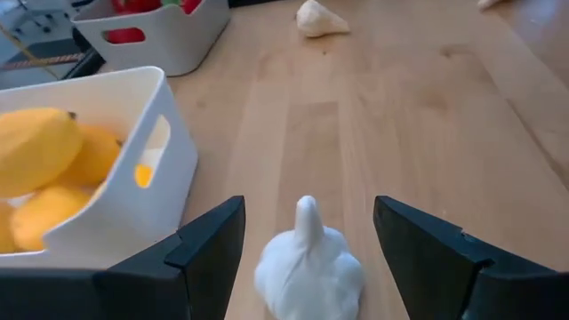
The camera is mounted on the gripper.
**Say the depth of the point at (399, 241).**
3.5 inches.

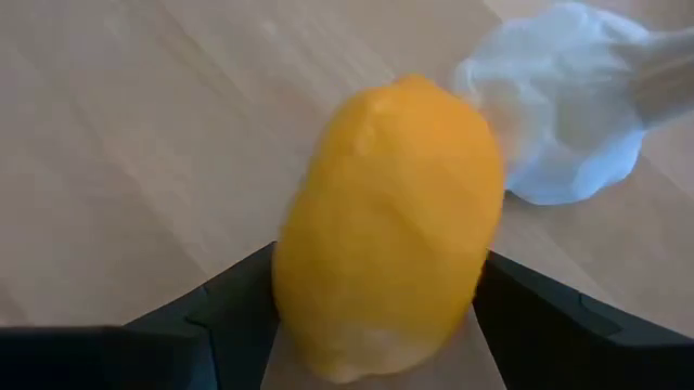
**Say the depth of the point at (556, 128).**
3.3 inches.

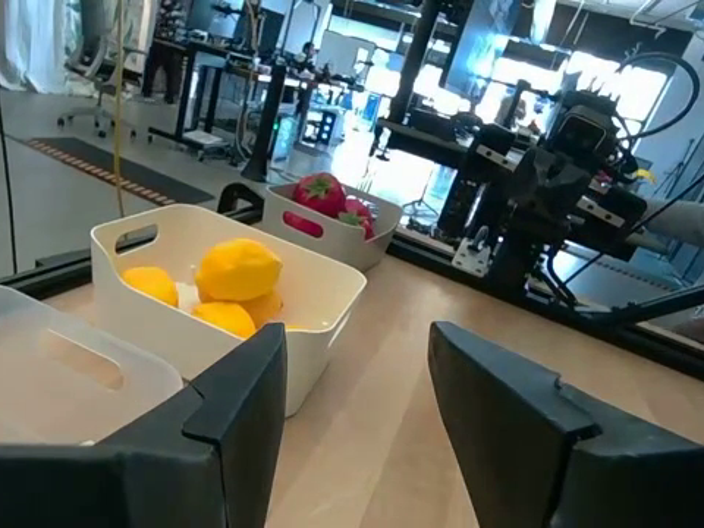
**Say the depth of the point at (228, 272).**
14.0 inches.

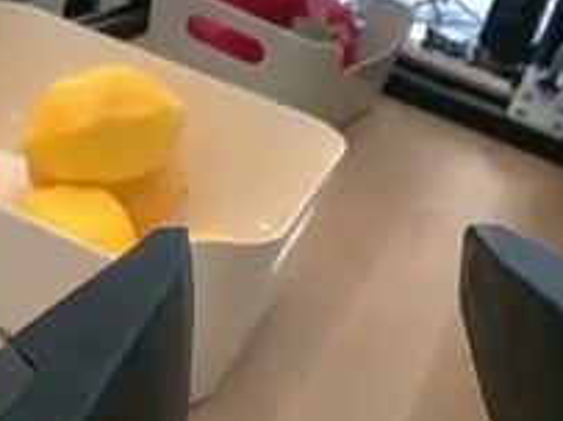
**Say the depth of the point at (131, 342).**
3.0 inches.

